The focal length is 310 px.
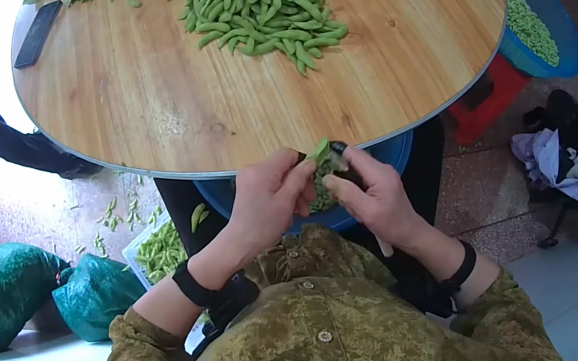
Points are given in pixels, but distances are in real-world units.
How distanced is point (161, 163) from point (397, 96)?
325 mm

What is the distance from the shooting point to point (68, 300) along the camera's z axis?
2.916ft

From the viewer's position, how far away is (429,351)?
19.9cm

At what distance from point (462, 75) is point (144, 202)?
1185 millimetres

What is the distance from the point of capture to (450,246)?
318 millimetres

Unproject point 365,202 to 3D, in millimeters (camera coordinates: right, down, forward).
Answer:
(77, 21, 302)

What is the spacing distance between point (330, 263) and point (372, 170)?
159mm

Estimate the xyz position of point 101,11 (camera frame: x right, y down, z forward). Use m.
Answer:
(-0.337, -0.326, 0.430)

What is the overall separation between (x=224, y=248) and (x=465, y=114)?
3.736ft

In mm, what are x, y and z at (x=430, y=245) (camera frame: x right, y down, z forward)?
(160, 69, 313)

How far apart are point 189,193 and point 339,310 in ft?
1.196

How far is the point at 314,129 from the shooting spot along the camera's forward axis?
0.381m

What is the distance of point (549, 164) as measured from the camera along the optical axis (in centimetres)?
82.3

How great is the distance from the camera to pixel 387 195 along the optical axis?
11.68 inches

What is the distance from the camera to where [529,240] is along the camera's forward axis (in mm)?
1087

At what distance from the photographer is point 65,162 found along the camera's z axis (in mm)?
1075

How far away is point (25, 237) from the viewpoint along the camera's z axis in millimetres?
1175
